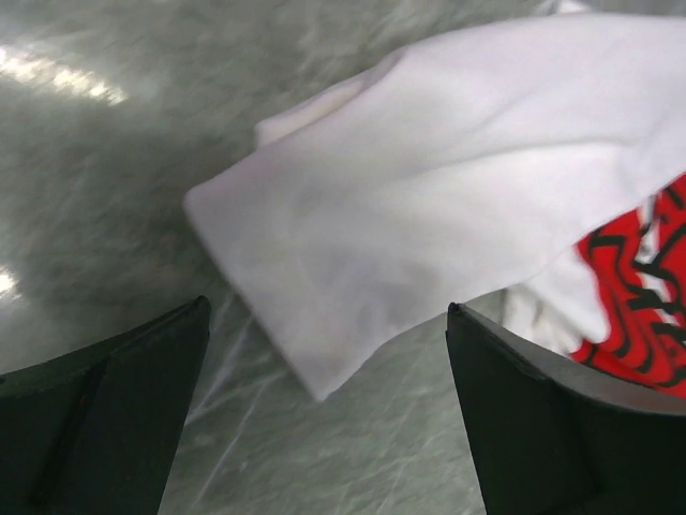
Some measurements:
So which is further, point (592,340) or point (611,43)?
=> Point (592,340) is further.
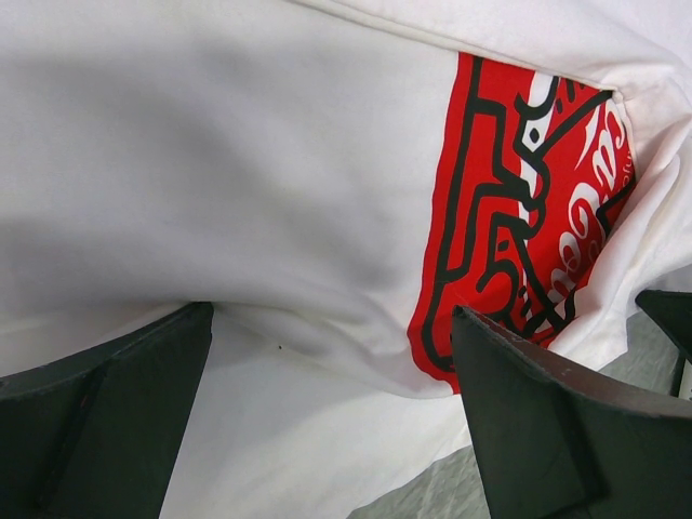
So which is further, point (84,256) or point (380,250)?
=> Point (380,250) is further.
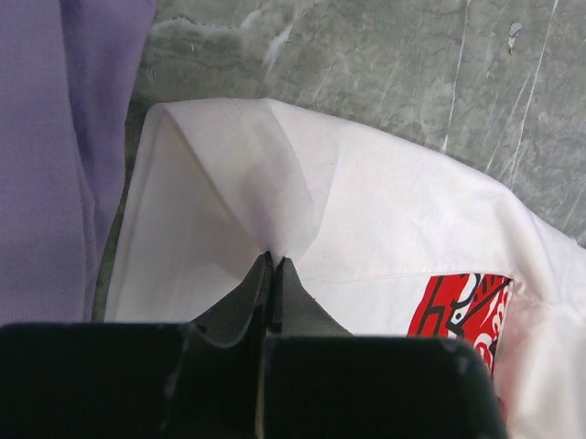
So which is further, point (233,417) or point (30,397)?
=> Point (233,417) is further.
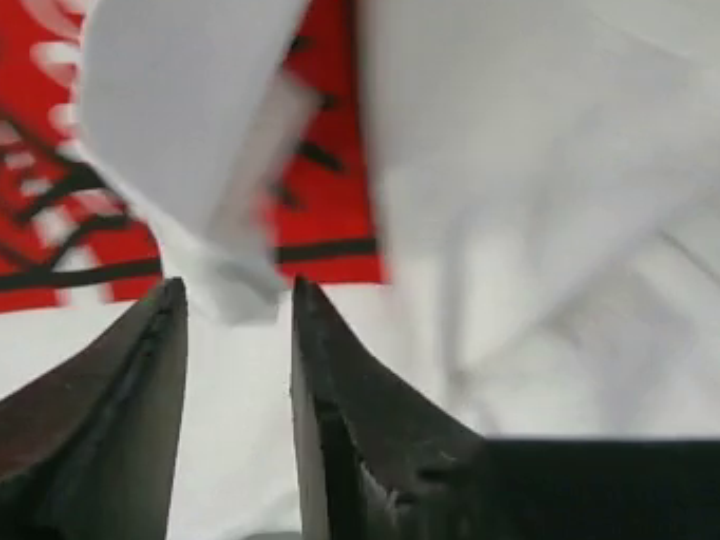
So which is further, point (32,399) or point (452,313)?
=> Point (452,313) is further.
